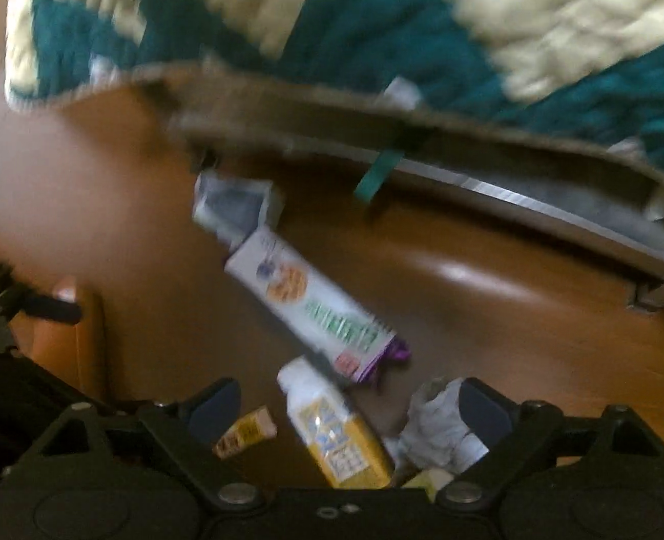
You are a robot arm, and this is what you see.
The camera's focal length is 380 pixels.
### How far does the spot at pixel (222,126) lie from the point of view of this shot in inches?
~14.2 inches

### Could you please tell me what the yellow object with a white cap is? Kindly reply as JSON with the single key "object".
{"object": "bottle"}

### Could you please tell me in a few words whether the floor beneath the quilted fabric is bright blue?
No, the floor is brown.

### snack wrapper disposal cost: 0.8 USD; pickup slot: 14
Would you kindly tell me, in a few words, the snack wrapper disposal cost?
0.8 USD

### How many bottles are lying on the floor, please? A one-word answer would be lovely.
One

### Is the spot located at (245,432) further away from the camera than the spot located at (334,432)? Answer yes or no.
Yes

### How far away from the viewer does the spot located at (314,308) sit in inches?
~13.2 inches

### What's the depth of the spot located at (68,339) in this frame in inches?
~15.2 inches

